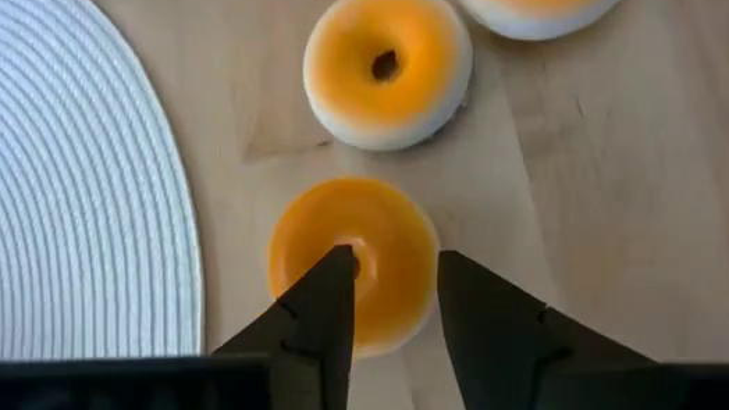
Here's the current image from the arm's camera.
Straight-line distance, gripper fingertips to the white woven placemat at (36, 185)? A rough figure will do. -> 161 millimetres
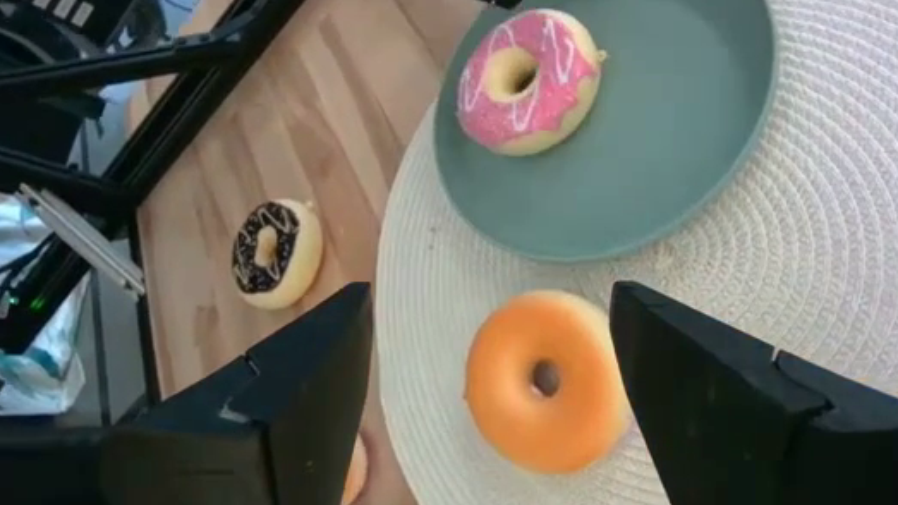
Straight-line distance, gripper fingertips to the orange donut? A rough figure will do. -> 160 millimetres
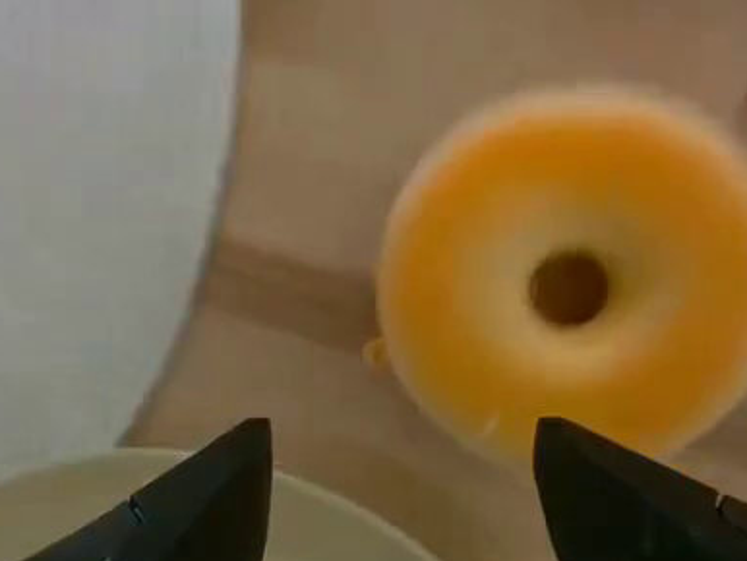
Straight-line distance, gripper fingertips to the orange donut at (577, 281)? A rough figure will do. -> 60 millimetres
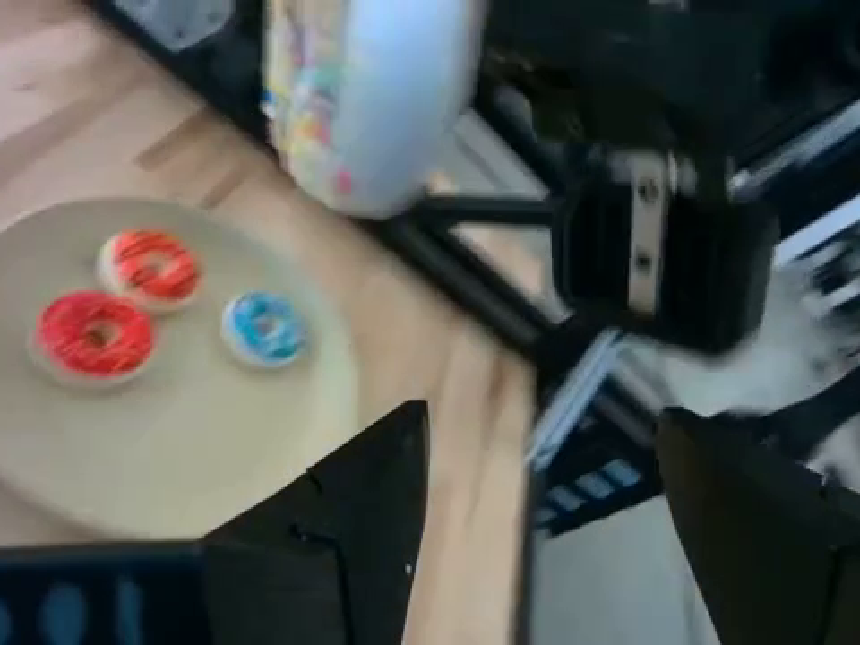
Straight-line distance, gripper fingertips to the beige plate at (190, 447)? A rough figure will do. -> 257 millimetres
